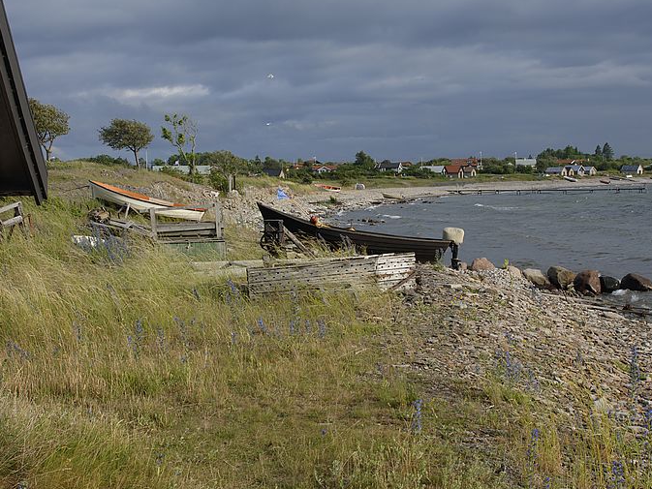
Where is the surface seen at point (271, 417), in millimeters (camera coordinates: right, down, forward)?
(-587, 1876, 7114)

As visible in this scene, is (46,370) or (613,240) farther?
(613,240)

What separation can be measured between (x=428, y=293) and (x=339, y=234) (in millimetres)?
6812

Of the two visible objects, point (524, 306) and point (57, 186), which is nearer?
point (524, 306)

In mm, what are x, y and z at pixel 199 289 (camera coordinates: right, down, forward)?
(-2292, 807, 11964)

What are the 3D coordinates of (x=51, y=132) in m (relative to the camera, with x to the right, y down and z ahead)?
(-19.47, -7.96, 47.49)

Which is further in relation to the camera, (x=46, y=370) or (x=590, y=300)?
(x=590, y=300)

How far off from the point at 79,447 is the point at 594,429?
197 inches

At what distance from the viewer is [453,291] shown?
44.0ft

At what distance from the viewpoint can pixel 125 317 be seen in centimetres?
1012

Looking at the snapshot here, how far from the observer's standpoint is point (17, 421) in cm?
566

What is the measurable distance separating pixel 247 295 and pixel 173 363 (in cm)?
374

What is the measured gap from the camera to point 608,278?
21.0 meters

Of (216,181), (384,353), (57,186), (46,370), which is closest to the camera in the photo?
(46,370)

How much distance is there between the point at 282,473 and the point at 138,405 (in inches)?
86.6

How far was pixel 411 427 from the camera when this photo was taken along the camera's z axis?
6.47 metres

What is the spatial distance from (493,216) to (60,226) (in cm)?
4616

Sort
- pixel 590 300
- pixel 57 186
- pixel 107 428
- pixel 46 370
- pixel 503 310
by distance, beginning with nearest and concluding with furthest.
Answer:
pixel 107 428, pixel 46 370, pixel 503 310, pixel 590 300, pixel 57 186

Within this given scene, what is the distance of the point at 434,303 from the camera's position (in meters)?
12.4

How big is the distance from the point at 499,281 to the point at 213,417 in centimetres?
1307

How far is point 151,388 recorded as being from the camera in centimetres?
774

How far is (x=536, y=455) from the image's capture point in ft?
18.9

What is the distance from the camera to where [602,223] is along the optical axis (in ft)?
156
